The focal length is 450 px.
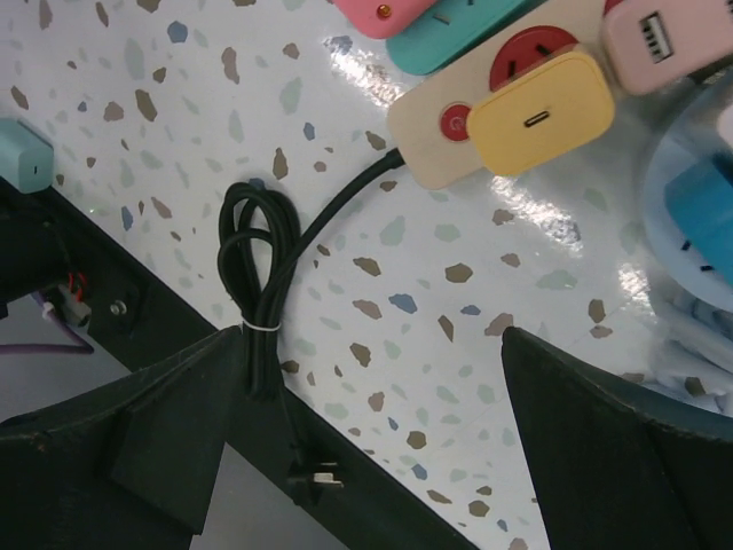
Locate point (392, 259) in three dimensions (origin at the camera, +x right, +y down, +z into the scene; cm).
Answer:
(1.0, -1.4, 27.2)

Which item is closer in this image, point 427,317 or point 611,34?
point 611,34

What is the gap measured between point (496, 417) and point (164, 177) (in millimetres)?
283

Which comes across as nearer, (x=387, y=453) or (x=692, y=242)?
(x=692, y=242)

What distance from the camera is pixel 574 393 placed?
95mm

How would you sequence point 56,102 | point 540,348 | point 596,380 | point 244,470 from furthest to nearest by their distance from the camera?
point 244,470 → point 56,102 → point 540,348 → point 596,380

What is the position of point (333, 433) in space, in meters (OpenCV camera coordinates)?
(-0.034, 0.122, 0.362)

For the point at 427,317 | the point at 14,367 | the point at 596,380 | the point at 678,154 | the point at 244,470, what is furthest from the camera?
the point at 14,367

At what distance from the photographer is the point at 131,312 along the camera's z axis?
0.391m

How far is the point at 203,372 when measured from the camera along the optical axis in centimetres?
11.5

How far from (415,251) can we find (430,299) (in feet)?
0.104

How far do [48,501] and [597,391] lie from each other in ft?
0.308

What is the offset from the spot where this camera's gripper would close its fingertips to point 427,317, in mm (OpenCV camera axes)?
(34, 4, 130)

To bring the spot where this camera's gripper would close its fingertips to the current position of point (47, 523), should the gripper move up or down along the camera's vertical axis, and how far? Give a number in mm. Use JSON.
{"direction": "down", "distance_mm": 17}

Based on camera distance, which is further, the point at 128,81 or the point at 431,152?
the point at 128,81

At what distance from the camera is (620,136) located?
7.78 inches

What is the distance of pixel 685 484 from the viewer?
6.1cm

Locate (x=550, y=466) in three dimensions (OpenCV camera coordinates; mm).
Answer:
(43, 45, 109)

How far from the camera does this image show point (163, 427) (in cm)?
9.4

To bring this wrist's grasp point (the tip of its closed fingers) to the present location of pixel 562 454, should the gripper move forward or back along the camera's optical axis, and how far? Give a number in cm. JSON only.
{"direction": "back", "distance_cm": 4.8}

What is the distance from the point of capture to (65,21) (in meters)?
0.297

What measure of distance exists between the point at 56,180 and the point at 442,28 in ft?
1.157

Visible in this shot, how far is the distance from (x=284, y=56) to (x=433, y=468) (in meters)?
0.292

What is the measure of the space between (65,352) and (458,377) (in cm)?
41.3

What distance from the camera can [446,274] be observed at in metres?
0.262

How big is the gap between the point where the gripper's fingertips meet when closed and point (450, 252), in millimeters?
119

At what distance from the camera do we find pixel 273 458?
403mm
